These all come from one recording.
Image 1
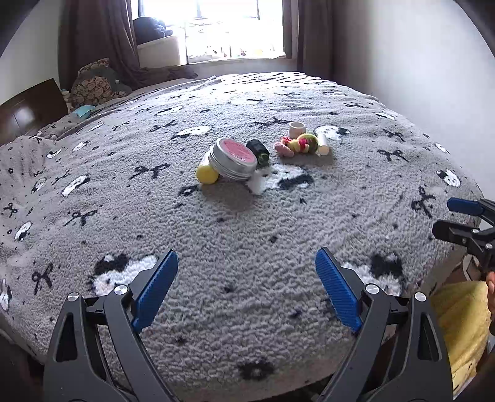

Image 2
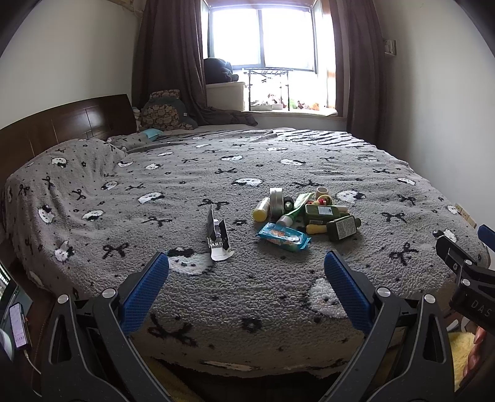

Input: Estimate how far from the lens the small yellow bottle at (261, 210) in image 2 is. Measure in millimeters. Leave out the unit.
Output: 409
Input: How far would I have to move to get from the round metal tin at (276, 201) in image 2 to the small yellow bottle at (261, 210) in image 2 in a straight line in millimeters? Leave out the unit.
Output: 39
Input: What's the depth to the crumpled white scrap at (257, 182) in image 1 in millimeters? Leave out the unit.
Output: 259
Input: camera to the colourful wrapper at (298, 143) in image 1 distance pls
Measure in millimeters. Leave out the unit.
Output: 300
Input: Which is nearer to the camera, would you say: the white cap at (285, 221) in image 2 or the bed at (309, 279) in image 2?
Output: bed
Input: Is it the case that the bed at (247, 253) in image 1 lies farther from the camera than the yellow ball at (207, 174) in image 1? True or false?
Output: false
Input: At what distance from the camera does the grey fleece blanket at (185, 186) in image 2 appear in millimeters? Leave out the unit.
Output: 599
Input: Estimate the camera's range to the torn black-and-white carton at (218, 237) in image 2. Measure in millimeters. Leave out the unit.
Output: 370
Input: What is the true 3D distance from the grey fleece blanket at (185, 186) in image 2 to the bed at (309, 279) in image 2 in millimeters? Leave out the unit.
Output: 476
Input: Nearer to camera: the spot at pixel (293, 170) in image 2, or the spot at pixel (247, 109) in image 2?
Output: spot at pixel (293, 170) in image 2
